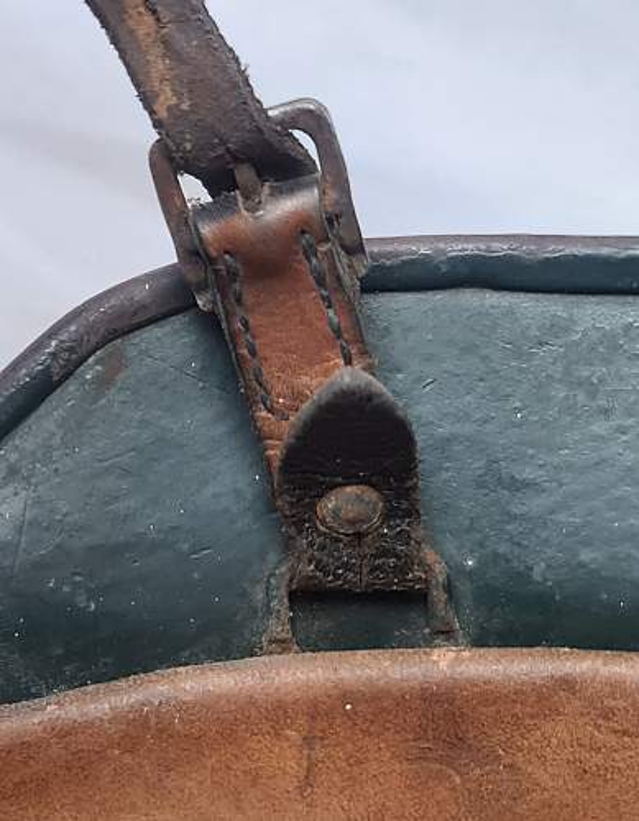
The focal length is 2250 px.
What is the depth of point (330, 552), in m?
0.359
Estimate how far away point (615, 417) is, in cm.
37.1
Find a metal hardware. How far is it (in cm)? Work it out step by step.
Pixel: (350, 509)
Endpoints: (317, 514), (383, 506)
Apparent size = √((383 - 317)² + (514 - 506)²) = 66 px
Physical size ≈ 1.1 cm
Depth = focal length × physical size / apparent size = 2250 × 1.1 / 66 = 37.5 cm
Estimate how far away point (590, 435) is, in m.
0.369
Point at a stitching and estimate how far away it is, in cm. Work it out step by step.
Pixel: (248, 337)
Endpoints: (225, 253), (275, 417)
Apparent size = √((275 - 225)² + (417 - 253)²) = 171 px
Physical size ≈ 2.8 cm
Depth = focal length × physical size / apparent size = 2250 × 2.8 / 171 = 36.8 cm
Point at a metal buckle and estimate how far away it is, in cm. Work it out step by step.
Pixel: (250, 192)
Endpoints: (168, 227), (347, 173)
Apparent size = √((347 - 168)² + (227 - 173)²) = 187 px
Physical size ≈ 3.1 cm
Depth = focal length × physical size / apparent size = 2250 × 3.1 / 187 = 37.3 cm
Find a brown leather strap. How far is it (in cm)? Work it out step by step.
Pixel: (281, 302)
Endpoints: (265, 191), (275, 473)
Apparent size = √((275 - 265)² + (473 - 191)²) = 282 px
Physical size ≈ 4.7 cm
Depth = focal length × physical size / apparent size = 2250 × 4.7 / 282 = 37.5 cm
